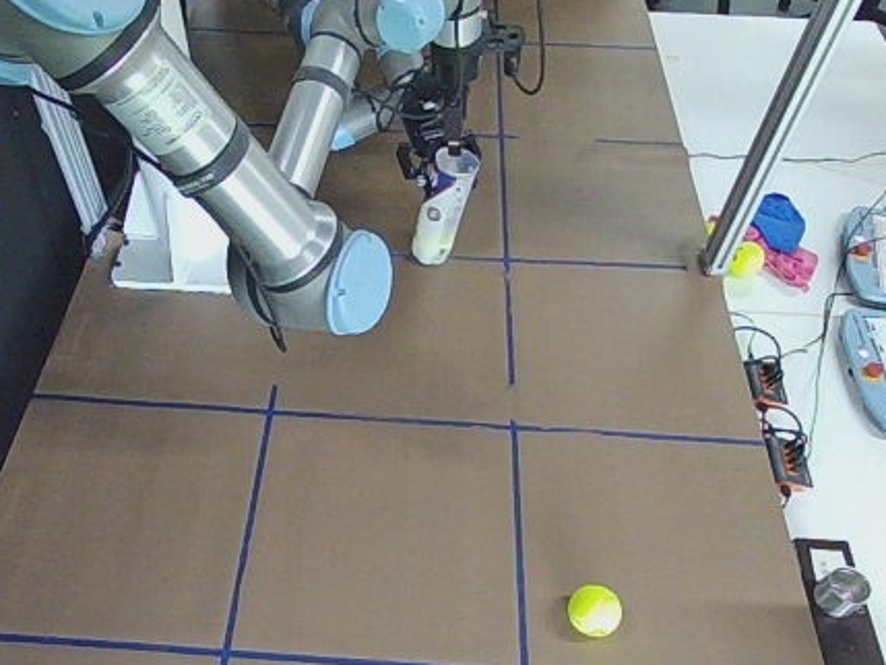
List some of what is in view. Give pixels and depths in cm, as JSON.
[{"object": "small metal cup", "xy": [841, 591], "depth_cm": 108.6}, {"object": "blue cloth", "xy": [779, 222], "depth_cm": 166.9}, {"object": "aluminium frame post", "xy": [835, 9], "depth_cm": 103.3}, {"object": "black orange connector strip", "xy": [787, 453], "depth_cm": 128.8}]
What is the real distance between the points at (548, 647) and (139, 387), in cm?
77.4
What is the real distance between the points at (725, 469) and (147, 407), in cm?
93.2
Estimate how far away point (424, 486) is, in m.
1.18
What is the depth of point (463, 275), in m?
1.45
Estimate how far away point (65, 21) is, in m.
0.56
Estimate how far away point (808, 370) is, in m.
1.45
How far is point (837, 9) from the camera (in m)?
1.03
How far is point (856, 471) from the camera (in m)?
1.31
